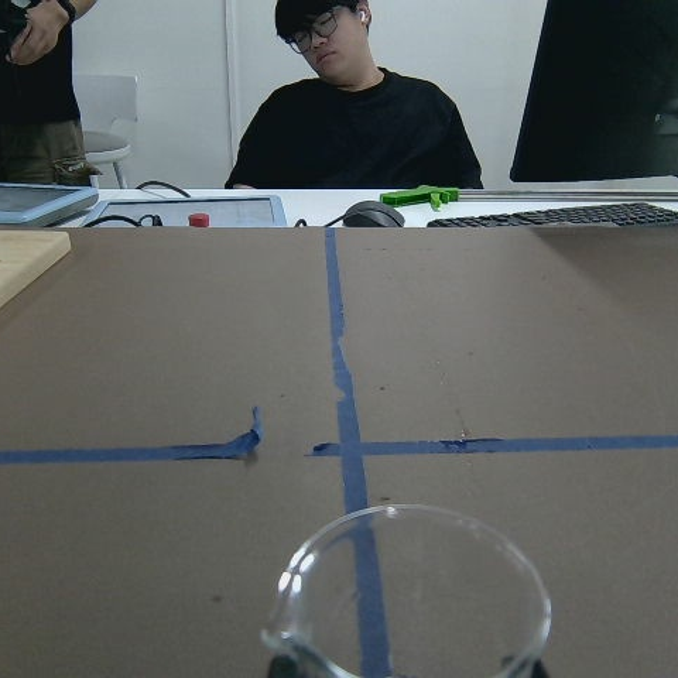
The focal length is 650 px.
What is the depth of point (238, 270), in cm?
54.3
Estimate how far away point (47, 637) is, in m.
0.208
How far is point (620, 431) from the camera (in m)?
0.326
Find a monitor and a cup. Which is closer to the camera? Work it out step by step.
Monitor: at (639, 81), depth: about 71.6 cm
Cup: at (403, 589), depth: about 22.5 cm
Depths: 22.5 < 71.6
Answer: cup
